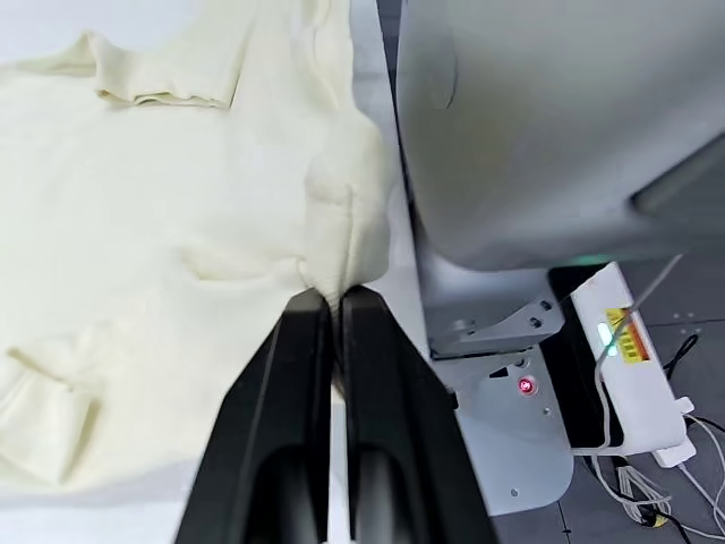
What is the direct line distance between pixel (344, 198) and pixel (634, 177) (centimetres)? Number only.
7.5
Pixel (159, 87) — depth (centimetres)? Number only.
24.1
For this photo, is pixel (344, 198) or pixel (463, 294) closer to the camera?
pixel (344, 198)
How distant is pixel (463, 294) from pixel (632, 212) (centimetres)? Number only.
11.0
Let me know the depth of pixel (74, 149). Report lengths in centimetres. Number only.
23.1
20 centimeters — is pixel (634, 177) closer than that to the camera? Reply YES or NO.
YES
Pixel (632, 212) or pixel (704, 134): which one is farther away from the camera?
pixel (632, 212)
